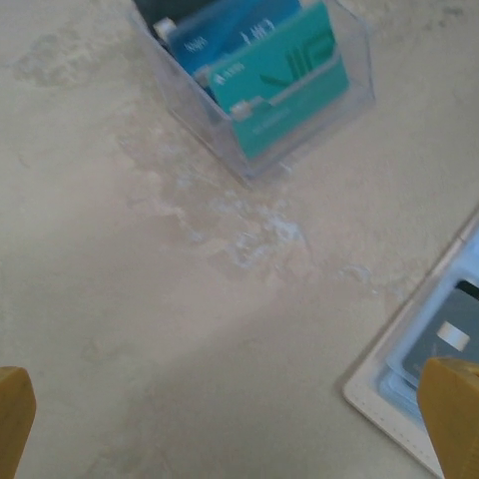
Let's figure out how wide the teal card seen at (274, 84) is. Measure in mm. A rough figure will do. Just the number. 55
